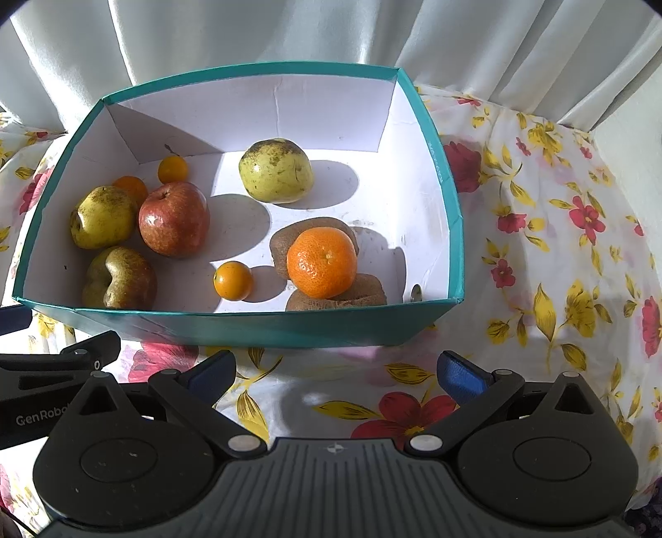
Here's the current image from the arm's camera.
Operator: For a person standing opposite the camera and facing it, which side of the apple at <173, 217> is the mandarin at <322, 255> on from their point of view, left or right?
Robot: left
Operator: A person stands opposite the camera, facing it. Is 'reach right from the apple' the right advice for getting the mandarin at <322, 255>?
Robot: no
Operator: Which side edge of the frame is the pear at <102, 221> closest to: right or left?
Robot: left
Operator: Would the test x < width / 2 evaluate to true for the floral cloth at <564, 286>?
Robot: no
